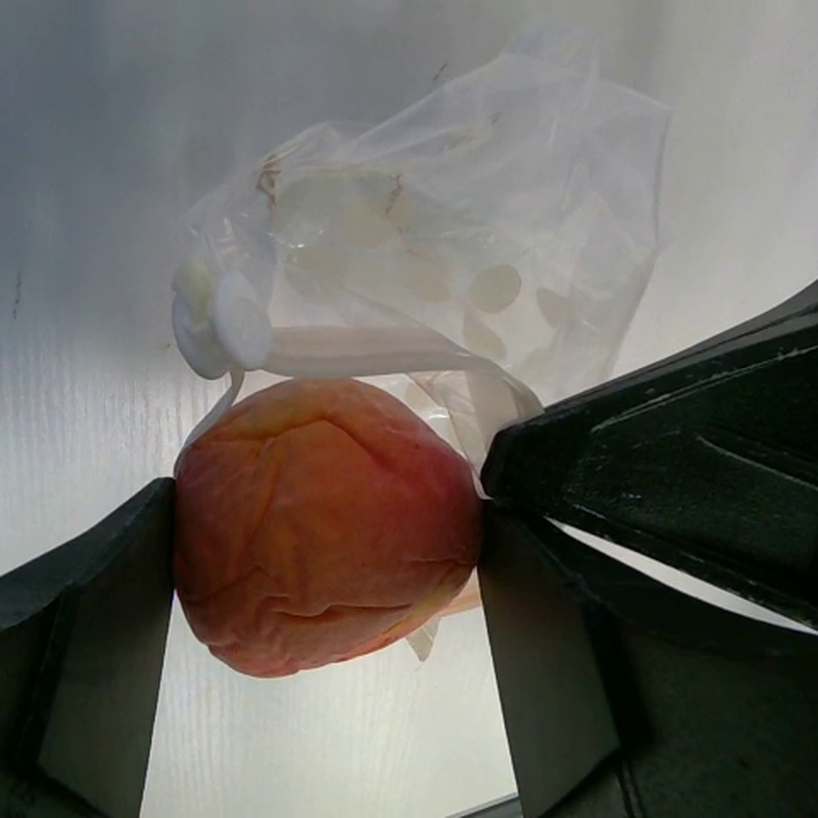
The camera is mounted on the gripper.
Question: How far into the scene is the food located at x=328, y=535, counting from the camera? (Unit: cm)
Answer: 11.5

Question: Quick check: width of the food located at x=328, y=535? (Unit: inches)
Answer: 2.3

